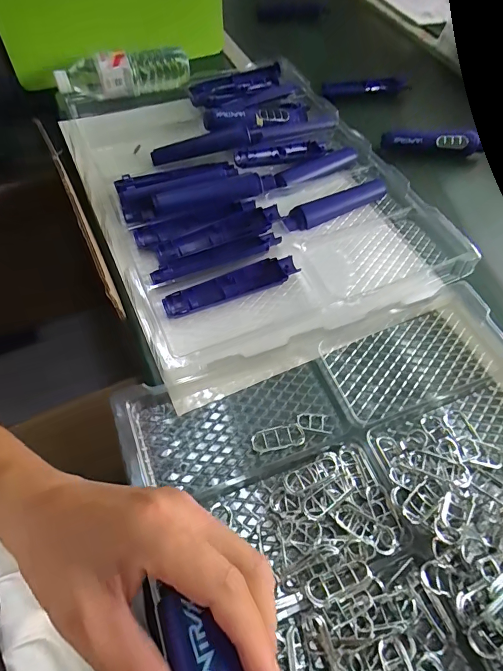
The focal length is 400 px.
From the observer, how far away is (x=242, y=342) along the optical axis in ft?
1.386

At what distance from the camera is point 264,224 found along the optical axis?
51.2cm

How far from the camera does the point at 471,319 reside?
490 millimetres

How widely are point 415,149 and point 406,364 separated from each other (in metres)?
0.420

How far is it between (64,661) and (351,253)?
49.8 cm

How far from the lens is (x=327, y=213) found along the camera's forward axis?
1.876 ft

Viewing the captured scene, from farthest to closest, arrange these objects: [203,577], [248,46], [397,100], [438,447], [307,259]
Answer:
[248,46] > [397,100] > [307,259] > [438,447] > [203,577]

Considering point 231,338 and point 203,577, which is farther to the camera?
point 231,338

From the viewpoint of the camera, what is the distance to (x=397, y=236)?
558 millimetres

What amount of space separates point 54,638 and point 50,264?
0.620m

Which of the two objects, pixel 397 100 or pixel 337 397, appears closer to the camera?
pixel 337 397

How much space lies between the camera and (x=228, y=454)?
1.257 ft

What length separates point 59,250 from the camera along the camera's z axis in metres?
0.726

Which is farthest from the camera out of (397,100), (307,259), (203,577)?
(397,100)

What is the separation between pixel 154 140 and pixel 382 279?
433 millimetres

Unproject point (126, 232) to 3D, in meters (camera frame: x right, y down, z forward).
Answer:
(-0.156, -0.129, 0.500)

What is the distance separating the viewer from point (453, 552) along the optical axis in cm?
33.5

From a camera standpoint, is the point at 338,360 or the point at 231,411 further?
the point at 338,360

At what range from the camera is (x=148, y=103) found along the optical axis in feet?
2.321

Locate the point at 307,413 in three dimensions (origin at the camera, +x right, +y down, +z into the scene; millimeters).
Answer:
(57, 80, 406)

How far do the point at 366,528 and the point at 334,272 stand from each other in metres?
0.291

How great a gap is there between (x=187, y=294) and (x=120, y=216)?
16.0cm

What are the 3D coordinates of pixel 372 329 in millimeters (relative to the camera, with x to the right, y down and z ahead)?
(141, -7, 464)
